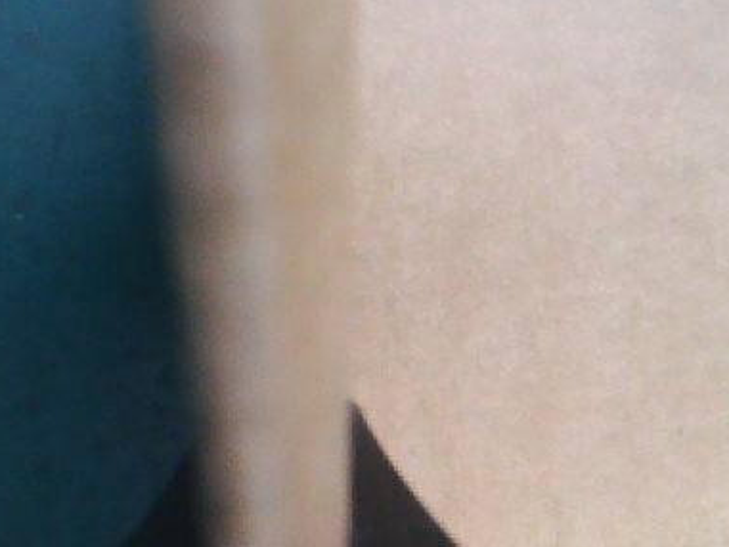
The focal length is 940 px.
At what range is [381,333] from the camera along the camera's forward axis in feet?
0.564

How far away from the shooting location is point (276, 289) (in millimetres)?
167

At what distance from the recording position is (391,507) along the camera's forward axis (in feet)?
0.298

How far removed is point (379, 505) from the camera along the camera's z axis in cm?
9.1

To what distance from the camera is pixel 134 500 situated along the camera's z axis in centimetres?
17.3

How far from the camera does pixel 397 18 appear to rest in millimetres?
154

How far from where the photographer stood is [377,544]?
0.278 feet

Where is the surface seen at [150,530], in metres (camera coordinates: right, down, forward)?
(-0.019, 0.023, 0.086)

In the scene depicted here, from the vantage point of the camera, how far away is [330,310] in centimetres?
16.9

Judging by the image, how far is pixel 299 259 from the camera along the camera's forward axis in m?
0.166

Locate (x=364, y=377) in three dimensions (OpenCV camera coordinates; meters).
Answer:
(0.000, 0.019, 0.173)
